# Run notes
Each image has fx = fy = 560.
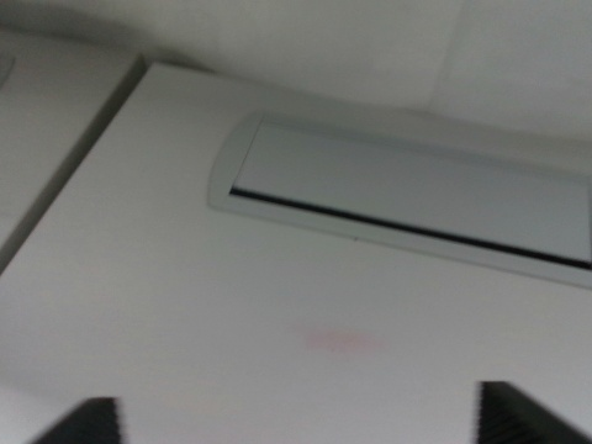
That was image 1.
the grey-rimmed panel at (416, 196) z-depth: 0.46 meters
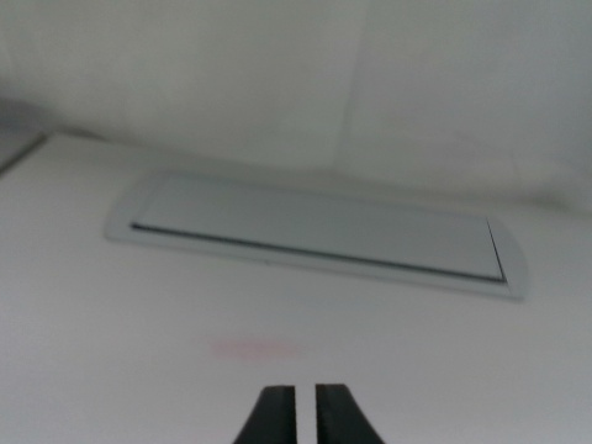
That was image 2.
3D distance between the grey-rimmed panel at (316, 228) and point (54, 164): 0.24 meters
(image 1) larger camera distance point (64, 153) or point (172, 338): point (64, 153)
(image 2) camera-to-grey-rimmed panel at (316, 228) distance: 0.44 meters
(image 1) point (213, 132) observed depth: 0.53 meters
